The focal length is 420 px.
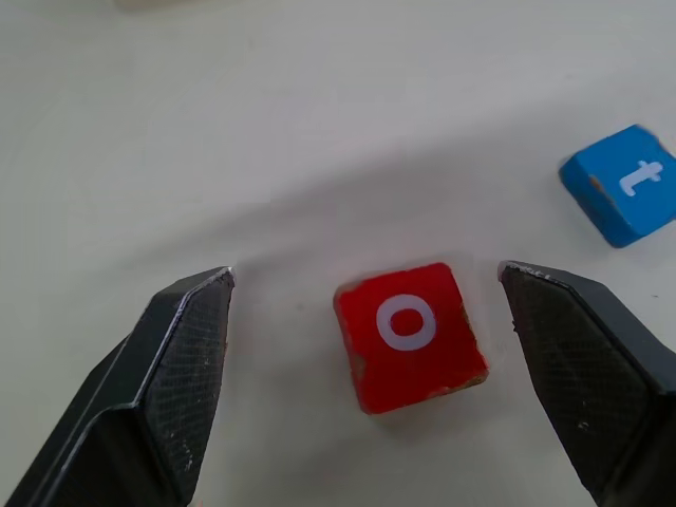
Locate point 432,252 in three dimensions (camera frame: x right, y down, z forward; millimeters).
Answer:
(28, 0, 115)

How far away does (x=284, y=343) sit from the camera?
0.344ft

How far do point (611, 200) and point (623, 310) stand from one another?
59 mm

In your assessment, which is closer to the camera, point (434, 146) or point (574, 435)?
point (574, 435)

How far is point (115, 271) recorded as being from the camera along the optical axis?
110 mm

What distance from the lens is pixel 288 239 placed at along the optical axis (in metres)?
0.116

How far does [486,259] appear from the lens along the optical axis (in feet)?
0.376

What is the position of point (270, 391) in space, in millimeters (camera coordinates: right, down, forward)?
(-15, 33, 99)

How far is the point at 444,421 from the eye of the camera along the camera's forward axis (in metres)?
0.097

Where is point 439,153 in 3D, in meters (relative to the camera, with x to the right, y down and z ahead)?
(0.033, -0.030, 0.127)

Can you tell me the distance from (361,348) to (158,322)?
0.158 ft

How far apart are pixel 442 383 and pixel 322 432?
0.030 m

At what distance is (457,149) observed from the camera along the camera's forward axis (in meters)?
0.128

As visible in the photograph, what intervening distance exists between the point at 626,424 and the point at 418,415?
46mm

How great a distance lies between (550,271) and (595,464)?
35mm

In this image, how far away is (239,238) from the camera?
116 mm

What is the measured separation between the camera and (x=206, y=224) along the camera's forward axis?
11.7 cm

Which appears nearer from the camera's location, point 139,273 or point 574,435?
point 574,435

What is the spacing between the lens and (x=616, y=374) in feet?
0.207

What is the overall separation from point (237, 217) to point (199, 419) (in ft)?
0.192

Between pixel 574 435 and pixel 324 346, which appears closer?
pixel 574 435
